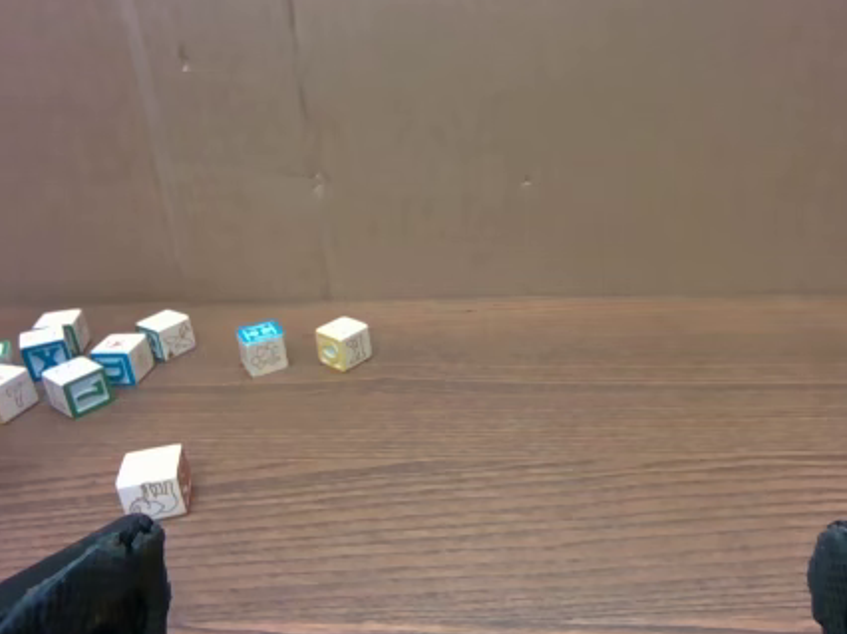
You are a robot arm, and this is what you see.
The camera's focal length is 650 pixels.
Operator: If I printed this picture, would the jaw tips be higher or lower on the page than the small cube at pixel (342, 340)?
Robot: Lower
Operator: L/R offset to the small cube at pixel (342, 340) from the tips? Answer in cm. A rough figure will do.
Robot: 13 cm left
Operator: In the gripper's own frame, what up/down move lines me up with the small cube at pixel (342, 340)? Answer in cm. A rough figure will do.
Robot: 15 cm down
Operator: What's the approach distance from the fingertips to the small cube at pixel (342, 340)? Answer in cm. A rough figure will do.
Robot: Around 37 cm
